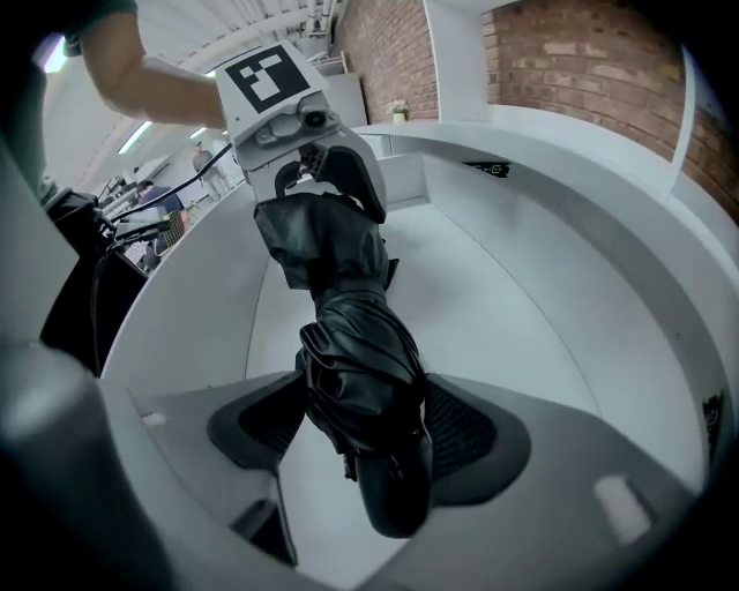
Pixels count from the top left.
The point at x=485, y=238 closer than 20 inches to the lens?
[A] No [B] Yes
B
closest to cam between the point at x=268, y=269 and the point at x=203, y=294?
[A] the point at x=203, y=294 [B] the point at x=268, y=269
A
How far is the point at x=203, y=294 from the point at x=246, y=154?
[A] 5.4 inches [B] 3.1 inches [C] 9.2 inches [D] 15.9 inches
A
